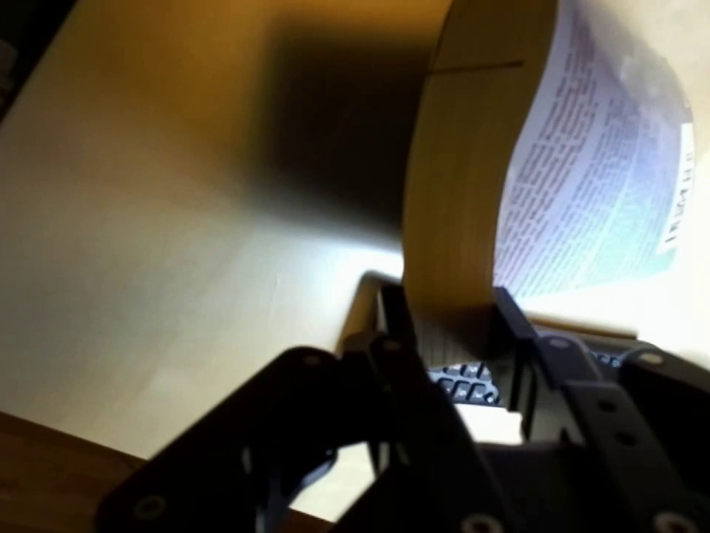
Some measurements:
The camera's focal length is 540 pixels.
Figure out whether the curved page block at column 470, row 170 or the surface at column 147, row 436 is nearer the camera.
The curved page block at column 470, row 170.
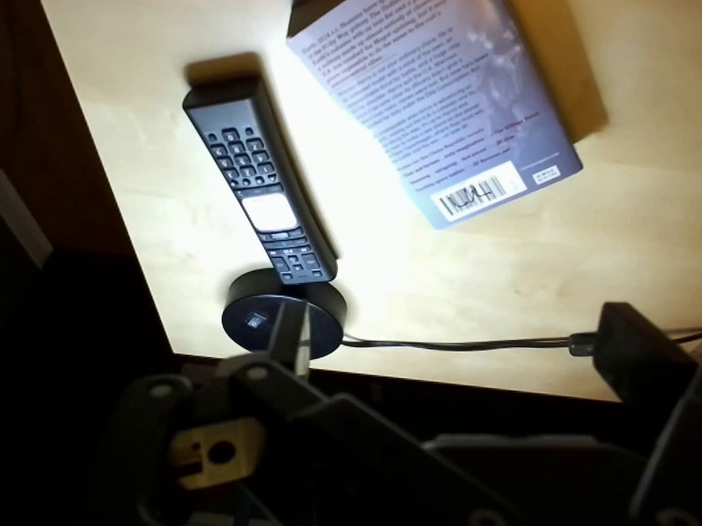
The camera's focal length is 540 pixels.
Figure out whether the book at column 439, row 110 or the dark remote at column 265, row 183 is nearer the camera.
The book.
